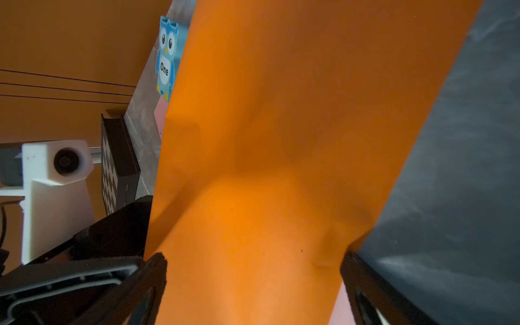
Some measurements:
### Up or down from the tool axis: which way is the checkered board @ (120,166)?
down

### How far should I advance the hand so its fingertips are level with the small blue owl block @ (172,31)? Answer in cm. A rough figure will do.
14

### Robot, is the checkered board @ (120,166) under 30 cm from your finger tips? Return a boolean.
False

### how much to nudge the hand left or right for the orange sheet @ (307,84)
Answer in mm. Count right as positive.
29

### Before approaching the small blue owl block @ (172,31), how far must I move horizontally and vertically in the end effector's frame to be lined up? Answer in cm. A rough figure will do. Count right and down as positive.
[-8, -11]

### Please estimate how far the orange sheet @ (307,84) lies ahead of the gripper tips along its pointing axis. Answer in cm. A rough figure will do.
5

